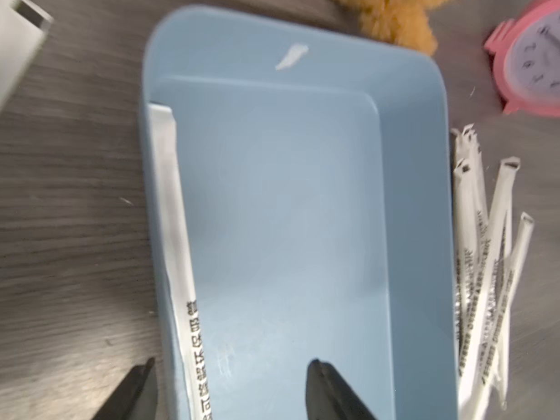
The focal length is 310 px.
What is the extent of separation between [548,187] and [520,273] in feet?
0.44

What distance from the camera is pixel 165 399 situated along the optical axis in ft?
0.45

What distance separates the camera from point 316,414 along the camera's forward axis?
91 mm

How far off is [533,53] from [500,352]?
0.27 metres

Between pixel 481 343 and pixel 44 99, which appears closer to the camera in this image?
pixel 44 99

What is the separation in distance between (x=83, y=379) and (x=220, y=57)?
0.14 metres

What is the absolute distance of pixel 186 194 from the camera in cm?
13.4

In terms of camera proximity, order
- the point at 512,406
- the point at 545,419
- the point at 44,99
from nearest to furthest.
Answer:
the point at 44,99
the point at 512,406
the point at 545,419

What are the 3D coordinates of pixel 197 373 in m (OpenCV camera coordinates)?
(-0.036, 0.065, 0.126)

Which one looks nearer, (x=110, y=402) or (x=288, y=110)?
(x=110, y=402)

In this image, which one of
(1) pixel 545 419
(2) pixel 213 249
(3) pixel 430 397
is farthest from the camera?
(1) pixel 545 419

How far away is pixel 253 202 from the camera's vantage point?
0.517ft

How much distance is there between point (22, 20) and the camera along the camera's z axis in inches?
3.83

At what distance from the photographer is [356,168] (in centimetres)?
21.3

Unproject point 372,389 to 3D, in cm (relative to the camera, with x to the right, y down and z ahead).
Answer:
(6.0, 11.5, 22.4)

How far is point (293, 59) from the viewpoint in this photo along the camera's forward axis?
0.501ft

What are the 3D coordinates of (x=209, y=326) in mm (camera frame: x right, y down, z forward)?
(-34, 52, 141)

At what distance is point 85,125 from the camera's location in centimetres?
11.3

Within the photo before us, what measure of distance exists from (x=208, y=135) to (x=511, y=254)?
1.199 ft

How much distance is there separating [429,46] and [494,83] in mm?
206

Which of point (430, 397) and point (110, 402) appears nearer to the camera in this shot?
point (110, 402)

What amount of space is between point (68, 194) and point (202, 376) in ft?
0.30

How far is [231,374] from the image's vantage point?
0.15 meters
